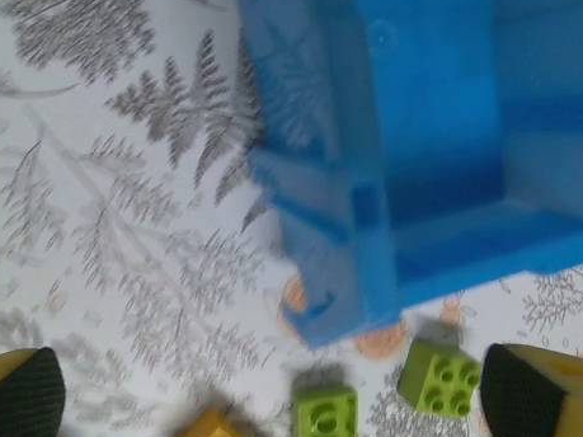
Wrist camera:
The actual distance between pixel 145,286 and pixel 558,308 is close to 9 inches.
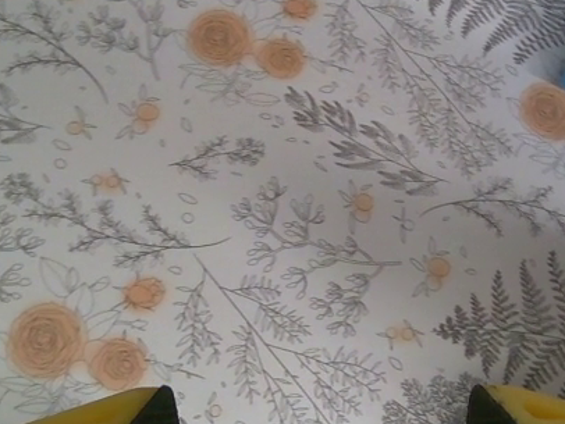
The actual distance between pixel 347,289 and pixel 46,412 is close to 7 inches.
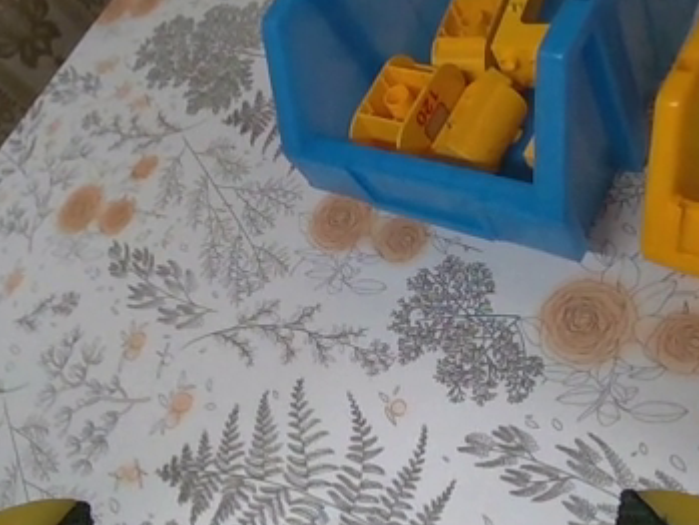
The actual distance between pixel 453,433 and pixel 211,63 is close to 13 inches.
